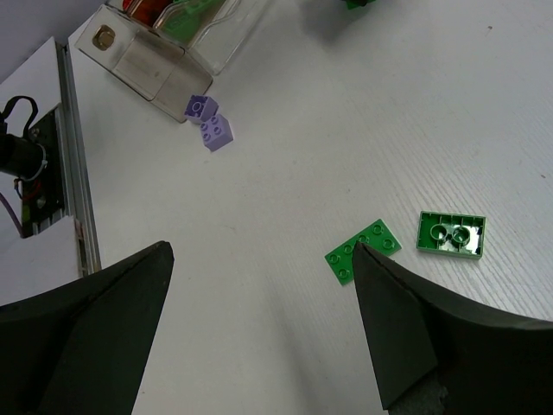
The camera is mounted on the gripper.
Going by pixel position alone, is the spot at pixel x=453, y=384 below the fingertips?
yes
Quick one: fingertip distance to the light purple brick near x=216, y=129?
approx. 29.2 centimeters
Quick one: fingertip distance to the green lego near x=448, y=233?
approx. 18.9 centimeters
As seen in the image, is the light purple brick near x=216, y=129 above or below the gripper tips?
above
